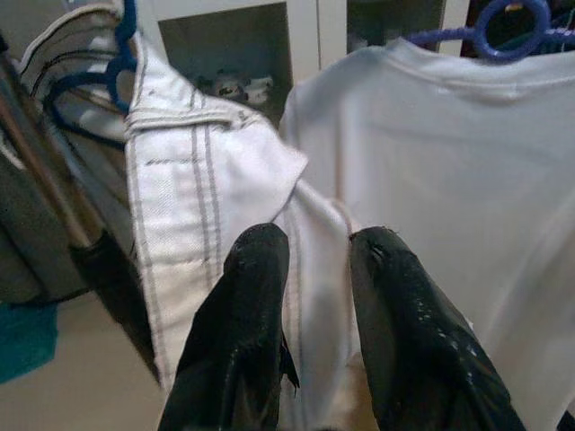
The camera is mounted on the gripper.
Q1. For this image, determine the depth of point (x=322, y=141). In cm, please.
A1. 36.9 centimetres

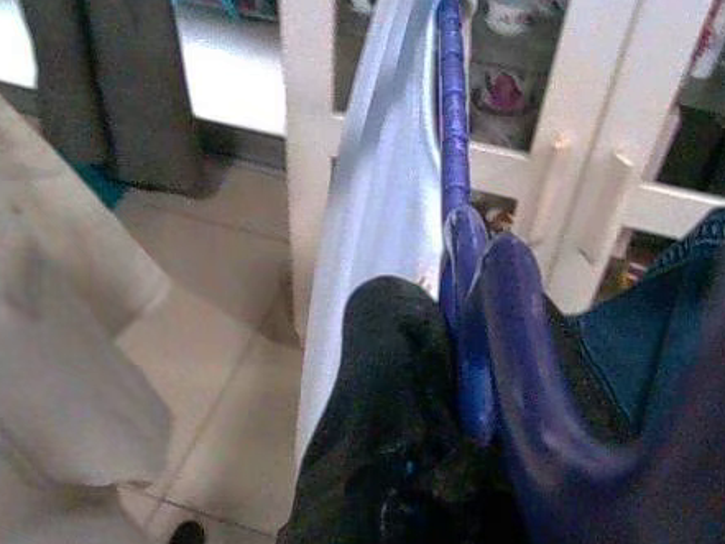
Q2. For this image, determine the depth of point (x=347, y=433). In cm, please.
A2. 6.5 centimetres

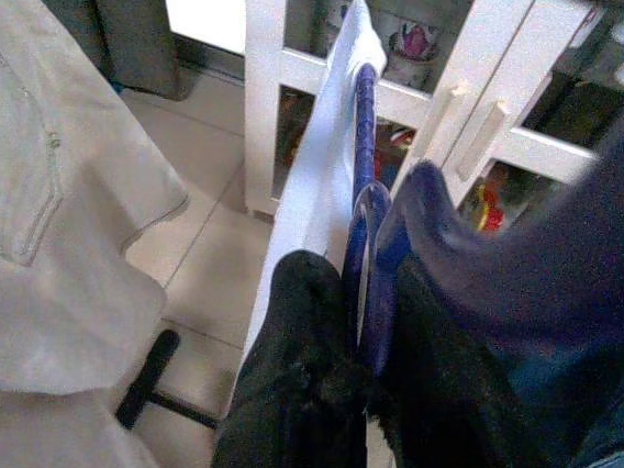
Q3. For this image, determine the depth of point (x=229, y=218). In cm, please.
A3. 106.7 centimetres

